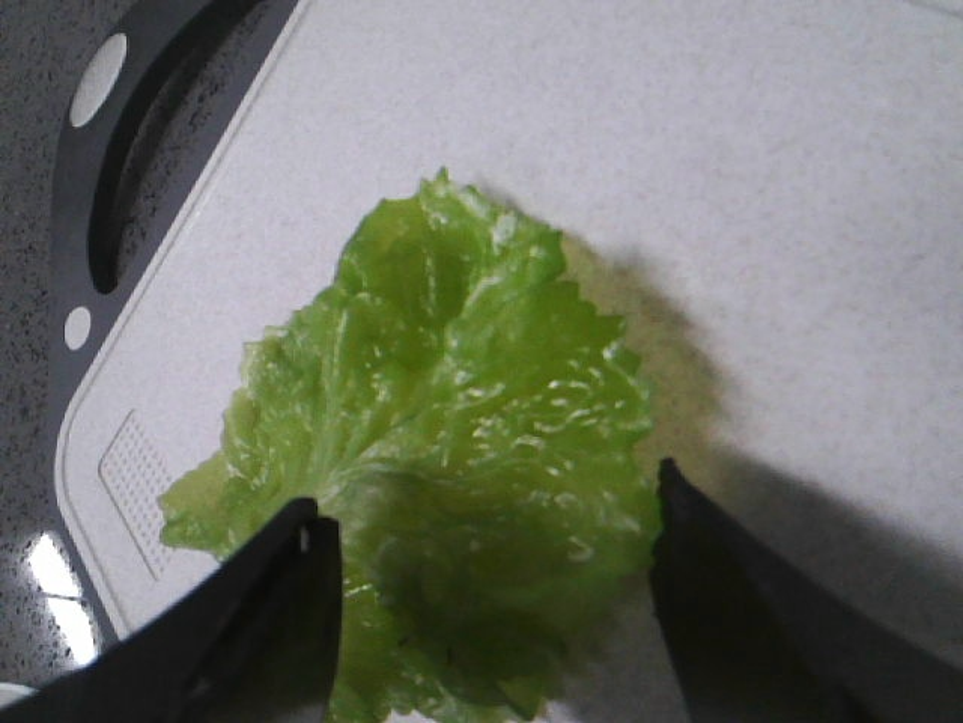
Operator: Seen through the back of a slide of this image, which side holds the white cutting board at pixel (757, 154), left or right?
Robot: left
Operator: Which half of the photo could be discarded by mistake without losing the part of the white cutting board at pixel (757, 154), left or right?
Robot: left
